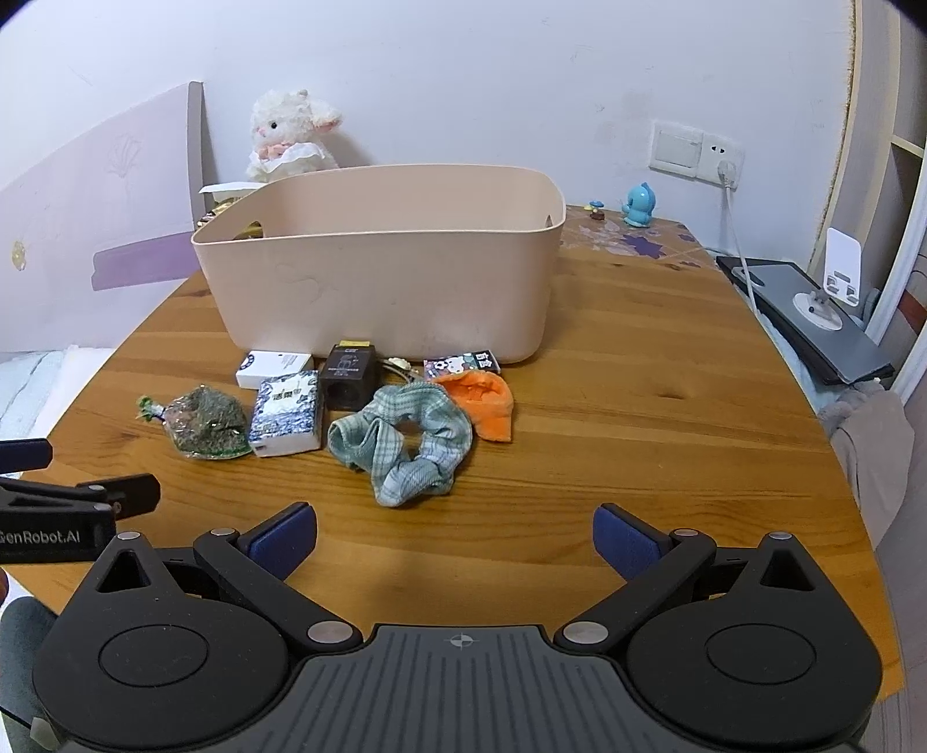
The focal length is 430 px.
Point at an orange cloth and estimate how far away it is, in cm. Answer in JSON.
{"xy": [484, 403], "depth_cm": 27.5}
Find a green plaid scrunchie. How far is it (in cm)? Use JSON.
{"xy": [400, 443], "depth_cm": 23.6}
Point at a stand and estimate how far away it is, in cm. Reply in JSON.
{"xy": [810, 312], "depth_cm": 49.7}
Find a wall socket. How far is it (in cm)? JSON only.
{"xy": [696, 148], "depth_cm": 53.9}
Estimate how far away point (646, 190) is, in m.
0.550
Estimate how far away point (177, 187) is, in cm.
57.7
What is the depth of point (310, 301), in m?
0.291
